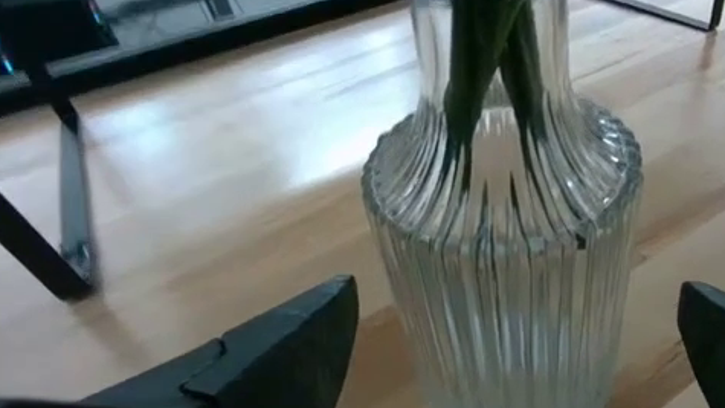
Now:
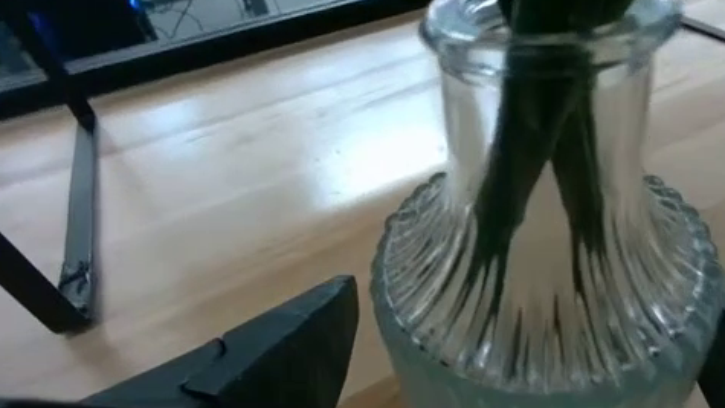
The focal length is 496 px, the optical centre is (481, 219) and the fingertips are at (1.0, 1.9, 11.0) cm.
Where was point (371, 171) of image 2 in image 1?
[343, 149]
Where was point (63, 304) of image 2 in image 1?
[66, 272]
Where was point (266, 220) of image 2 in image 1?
[249, 196]
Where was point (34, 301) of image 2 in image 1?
[40, 268]
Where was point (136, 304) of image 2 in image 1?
[132, 273]
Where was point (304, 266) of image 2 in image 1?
[287, 231]
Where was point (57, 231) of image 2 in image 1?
[53, 216]
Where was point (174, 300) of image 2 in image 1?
[167, 268]
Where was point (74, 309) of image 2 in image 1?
[76, 275]
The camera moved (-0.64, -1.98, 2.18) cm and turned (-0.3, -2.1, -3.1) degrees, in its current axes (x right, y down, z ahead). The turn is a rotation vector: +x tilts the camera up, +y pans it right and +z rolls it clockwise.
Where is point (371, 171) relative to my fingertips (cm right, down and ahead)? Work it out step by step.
Match in image 1: (343, 149)
Lens distortion: small
Without the rotation = (343, 149) rotated by (0.3, 2.1, 3.1) degrees = (366, 140)
Parallax in y = 140 - 171 = -31 px
Pixels from centre = 140 - 219 = -79 px
Depth = (focal length × move down - pixels from centre × move ahead) / parallax = (496 × (-1.98) - (-79) × 2.18) / (-31) = (-982.08 - (-172.22)) / (-31) = -809.86 / (-31) = 26.1 cm
Right of the camera = (x - centre x) × depth / focal length = (371 - 481) × 26.1 / 496 = -5.8 cm
Down from the camera = (y - centre y) × depth / focal length = (171 - 219) × 26.1 / 496 = -2.5 cm
From the fingertips = (right, down, depth) - fingertips = (-5.8, -2.5, 26.1) - (1.0, 1.9, 11.0) = (-6.8, -4.4, 15.1) cm
Between the fingers? no
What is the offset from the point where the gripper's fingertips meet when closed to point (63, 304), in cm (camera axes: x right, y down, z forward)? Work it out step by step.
Match in image 1: (66, 272)
Lens distortion: small
Without the rotation = (66, 272) rotated by (0.3, 2.1, 3.1) degrees = (94, 247)
Parallax in y = 247 - 304 = -57 px
Pixels from centre = 247 - 219 = 28 px
Depth = (focal length × move down - pixels from centre × move ahead) / parallax = (496 × (-1.98) - 28 × 2.18) / (-57) = (-982.08 - 61.04) / (-57) = -1043.12 / (-57) = 18.3 cm
Right of the camera ≈ -15.6 cm
Down from the camera ≈ 3.2 cm
From the fingertips = (right, down, depth) - fingertips = (-15.6, 3.2, 18.3) - (1.0, 1.9, 11.0) = (-16.6, 1.3, 7.3) cm
Between the fingers? no
